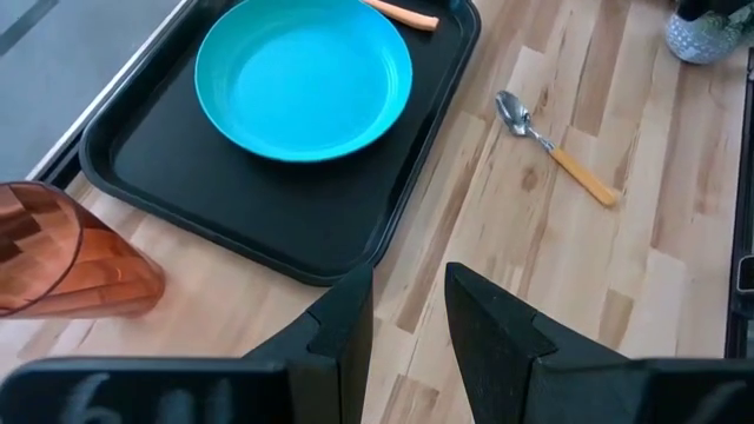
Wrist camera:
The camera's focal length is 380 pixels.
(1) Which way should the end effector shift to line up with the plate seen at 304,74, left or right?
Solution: left
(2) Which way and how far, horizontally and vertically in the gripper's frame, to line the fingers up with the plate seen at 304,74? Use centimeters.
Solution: 10.7 cm to the left; 5.9 cm up
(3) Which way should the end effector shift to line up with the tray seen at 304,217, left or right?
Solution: left
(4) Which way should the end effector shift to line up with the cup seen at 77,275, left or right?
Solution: left
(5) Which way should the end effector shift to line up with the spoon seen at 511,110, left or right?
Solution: right
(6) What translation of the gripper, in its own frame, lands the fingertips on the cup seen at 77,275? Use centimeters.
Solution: 20.6 cm to the left; 6.4 cm down; 11.9 cm forward
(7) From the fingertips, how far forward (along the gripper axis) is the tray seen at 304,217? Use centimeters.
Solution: 30.1 cm
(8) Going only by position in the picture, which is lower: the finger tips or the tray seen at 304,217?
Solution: the finger tips
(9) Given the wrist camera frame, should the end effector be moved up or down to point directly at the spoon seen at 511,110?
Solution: up
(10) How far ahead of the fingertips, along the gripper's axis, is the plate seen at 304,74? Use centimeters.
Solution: 41.9 cm
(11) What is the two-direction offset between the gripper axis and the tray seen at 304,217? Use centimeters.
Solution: 9.5 cm to the left; 9.1 cm down
